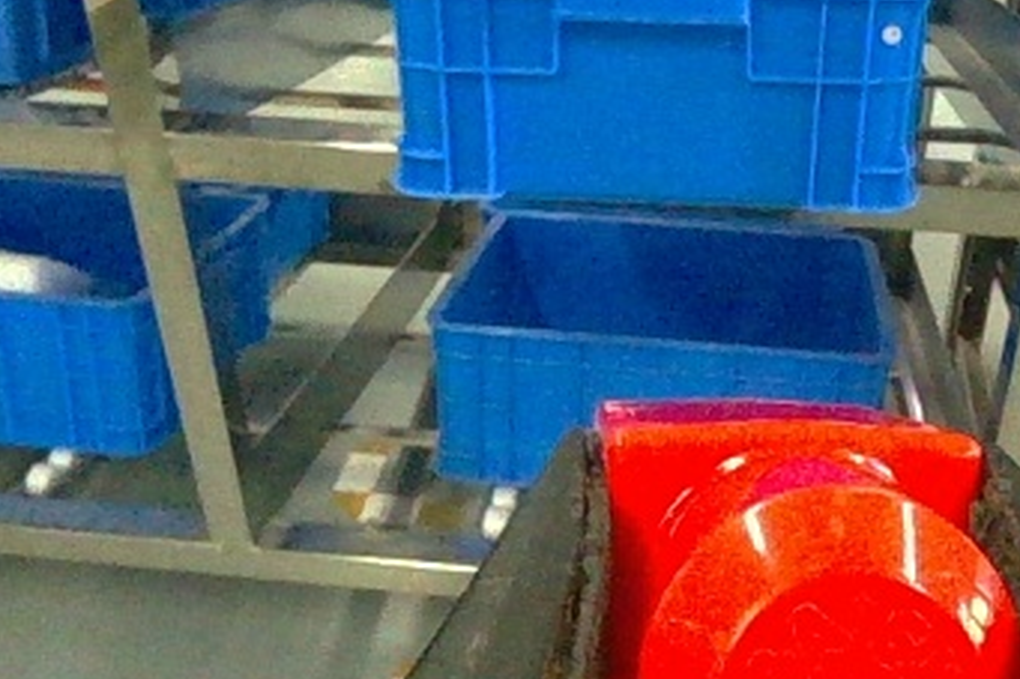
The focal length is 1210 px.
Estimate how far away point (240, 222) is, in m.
1.312
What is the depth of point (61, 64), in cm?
95.9
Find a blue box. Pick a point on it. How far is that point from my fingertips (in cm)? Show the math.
Where the fingertips would meet: at (761, 498), depth: about 10.1 cm
Blue box: at (635, 22), depth: about 66.9 cm
Ahead = object depth - fingertip depth = 66.9 - 10.1 = 56.8 cm
Right of the fingertips: about -1.9 cm
Down from the fingertips: about -13.6 cm
Straight-line distance = sqrt(ahead^2 + right^2 + down^2) = sqrt(56.8^2 + (-1.9)^2 + (-13.6)^2) = 58.4 cm
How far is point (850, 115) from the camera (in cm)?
69.1
